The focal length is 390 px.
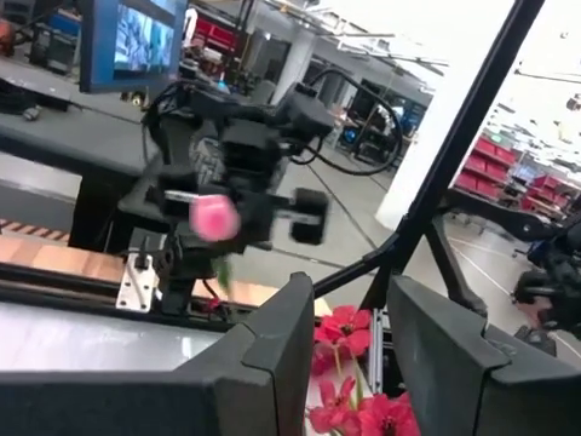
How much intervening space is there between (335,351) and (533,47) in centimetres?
468.4

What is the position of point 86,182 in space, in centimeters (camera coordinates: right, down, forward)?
(-42.0, -7.4, 84.0)

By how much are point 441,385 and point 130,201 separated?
88.7 centimetres

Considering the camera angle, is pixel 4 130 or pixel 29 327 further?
pixel 4 130

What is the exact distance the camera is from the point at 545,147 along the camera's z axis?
4412 mm

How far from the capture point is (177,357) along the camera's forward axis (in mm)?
599

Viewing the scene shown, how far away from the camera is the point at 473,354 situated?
0.199 ft

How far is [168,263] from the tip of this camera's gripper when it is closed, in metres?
0.557

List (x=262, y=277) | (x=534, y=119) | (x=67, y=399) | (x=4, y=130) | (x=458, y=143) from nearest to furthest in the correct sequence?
(x=67, y=399) < (x=458, y=143) < (x=4, y=130) < (x=262, y=277) < (x=534, y=119)

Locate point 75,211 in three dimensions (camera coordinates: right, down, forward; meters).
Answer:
(-0.454, -0.014, 0.864)

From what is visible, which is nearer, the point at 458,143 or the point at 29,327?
the point at 29,327

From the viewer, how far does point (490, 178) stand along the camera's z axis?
194.22 inches

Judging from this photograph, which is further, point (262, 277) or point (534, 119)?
point (534, 119)

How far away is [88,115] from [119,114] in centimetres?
11.6

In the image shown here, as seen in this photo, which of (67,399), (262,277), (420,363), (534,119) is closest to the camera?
(67,399)

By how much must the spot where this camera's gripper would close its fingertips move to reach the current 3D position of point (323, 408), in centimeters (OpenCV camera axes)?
(0.2, 9.5, 12.5)

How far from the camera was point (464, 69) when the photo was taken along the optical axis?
12.692ft

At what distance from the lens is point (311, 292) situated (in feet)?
0.307

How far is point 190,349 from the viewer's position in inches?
24.56

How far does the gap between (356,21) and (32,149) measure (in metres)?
5.044

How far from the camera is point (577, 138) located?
13.700 ft

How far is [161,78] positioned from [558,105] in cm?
455.8

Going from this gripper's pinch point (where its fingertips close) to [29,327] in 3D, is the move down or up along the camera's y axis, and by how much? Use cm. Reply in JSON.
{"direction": "down", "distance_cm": 12.9}

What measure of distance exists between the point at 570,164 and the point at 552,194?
0.417 metres

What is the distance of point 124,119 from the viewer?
1125mm

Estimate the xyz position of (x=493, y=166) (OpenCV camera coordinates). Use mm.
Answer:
(2626, -666, 4885)

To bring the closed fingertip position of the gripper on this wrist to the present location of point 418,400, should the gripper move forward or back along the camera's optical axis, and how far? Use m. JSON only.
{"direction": "back", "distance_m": 0.026}
